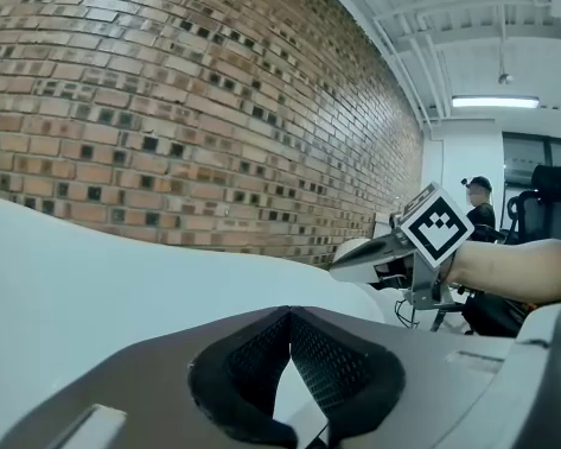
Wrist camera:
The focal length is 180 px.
Question: Checking: how far is the point at 184,140 from my camera right now in centimetres? Just the number.
Answer: 52.7

Question: distance from the point at 184,140 to the point at 167,195 in centimetres? Just the number.
Answer: 19.4

Question: What's the depth to the point at 344,102 in centimetres? Just the number.
Answer: 98.4

